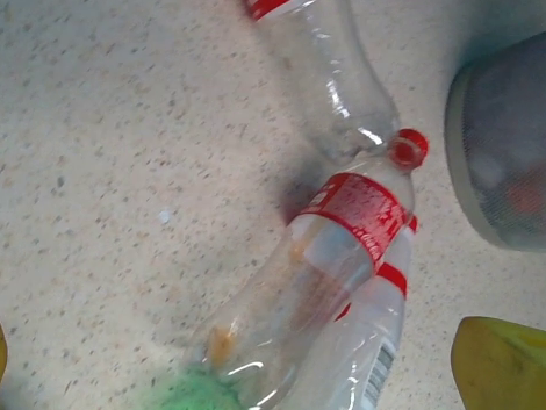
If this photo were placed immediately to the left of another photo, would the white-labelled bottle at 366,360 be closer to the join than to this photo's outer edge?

Yes

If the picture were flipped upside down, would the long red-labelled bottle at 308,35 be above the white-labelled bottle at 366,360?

No

